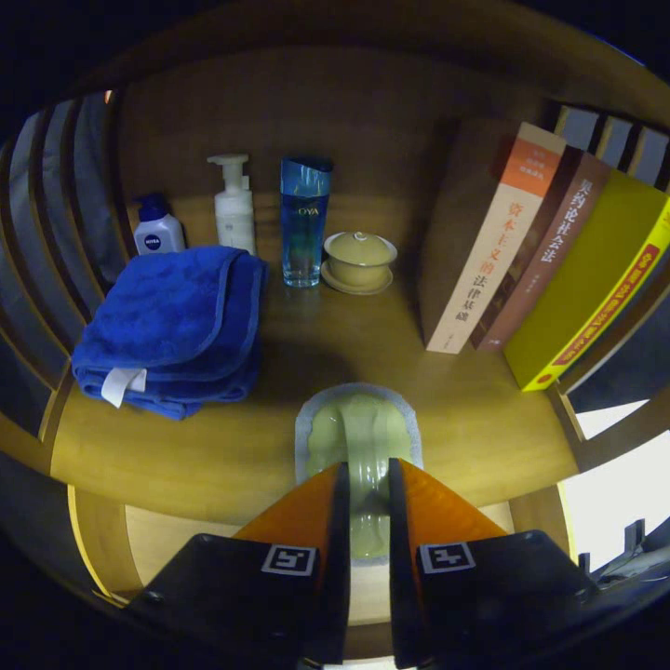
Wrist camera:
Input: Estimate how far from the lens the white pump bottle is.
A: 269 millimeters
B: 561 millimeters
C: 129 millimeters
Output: A: 269 millimeters
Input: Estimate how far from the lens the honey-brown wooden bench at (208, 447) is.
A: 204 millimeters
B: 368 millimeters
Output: A: 204 millimeters
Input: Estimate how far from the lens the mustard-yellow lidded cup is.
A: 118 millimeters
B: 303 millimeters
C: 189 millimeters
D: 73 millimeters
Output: B: 303 millimeters
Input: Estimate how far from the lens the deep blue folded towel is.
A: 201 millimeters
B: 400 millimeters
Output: A: 201 millimeters
